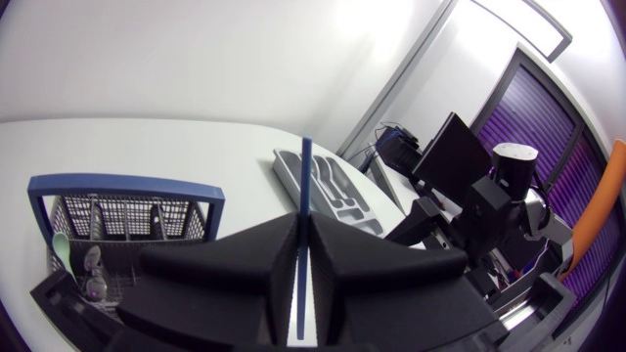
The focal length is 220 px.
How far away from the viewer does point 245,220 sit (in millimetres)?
461

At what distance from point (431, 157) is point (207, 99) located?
1184 millimetres

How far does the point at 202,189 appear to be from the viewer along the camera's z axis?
19.4cm

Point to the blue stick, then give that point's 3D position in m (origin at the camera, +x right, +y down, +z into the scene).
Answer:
(305, 171), at (0.001, 0.006, 0.108)

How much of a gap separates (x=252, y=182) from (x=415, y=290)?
0.564 metres

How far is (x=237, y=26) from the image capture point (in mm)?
535

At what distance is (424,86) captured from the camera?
1.925 metres

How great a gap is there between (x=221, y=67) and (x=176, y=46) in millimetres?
170

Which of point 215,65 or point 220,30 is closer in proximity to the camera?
point 220,30

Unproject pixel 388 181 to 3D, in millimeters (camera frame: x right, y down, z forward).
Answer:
(481, 124, 1188)

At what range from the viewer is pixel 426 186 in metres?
1.413

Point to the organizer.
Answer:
(333, 196)

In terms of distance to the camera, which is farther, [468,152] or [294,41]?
[468,152]

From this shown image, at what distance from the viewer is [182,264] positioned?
1.42 inches

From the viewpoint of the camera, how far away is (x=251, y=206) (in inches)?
19.93

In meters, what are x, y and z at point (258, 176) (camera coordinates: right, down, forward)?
(-0.126, 0.047, 0.609)

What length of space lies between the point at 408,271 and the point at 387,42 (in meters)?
1.255

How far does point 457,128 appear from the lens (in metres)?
1.057

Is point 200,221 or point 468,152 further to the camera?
point 468,152

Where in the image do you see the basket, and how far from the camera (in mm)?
(116, 220), 217 mm
